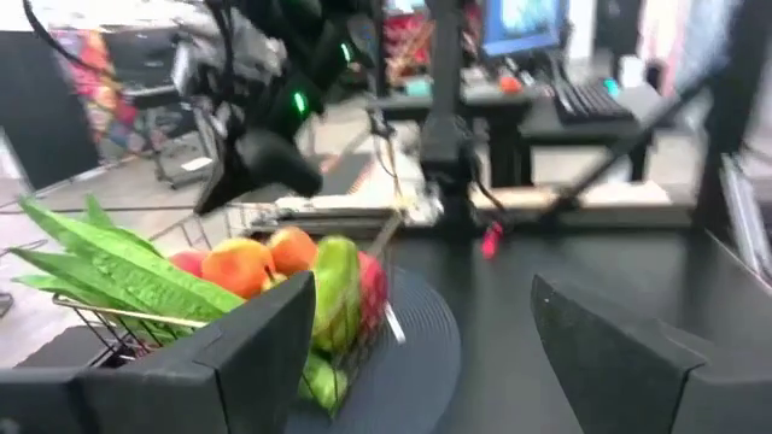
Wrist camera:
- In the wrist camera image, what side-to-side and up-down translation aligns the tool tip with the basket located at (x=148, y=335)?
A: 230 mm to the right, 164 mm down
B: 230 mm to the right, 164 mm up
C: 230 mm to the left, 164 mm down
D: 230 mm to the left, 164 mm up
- C
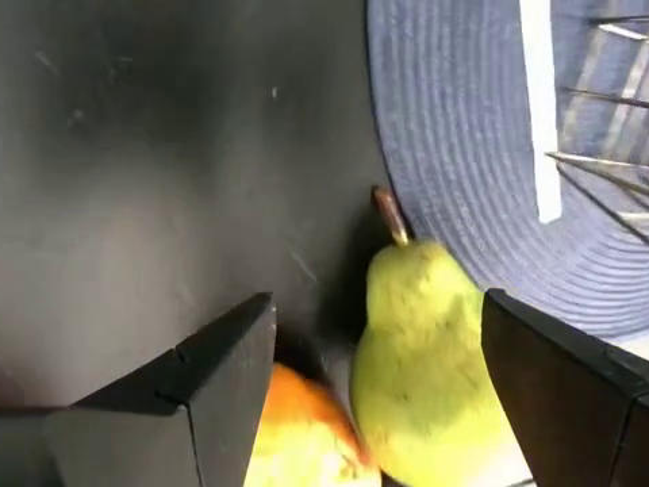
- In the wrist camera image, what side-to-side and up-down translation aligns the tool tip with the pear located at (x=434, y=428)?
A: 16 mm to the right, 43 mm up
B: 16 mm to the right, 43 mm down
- B
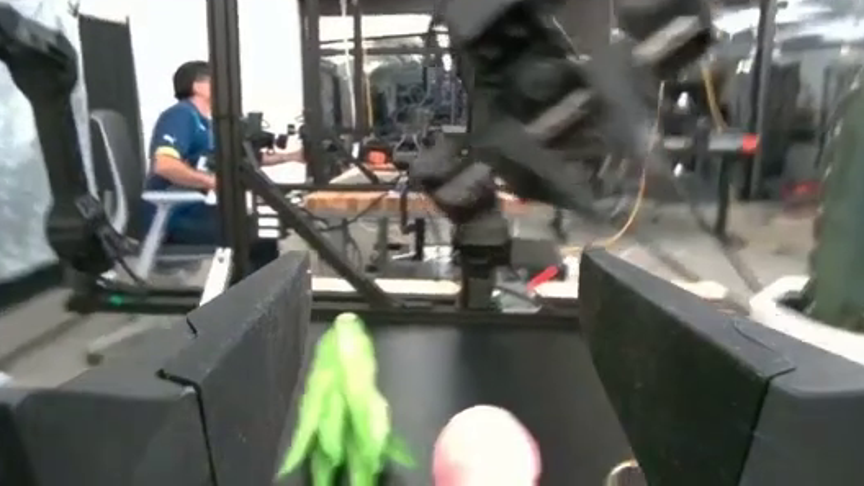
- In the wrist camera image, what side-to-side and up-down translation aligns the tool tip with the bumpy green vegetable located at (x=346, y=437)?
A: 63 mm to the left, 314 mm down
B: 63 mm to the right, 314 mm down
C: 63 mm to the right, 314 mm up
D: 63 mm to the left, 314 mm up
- A
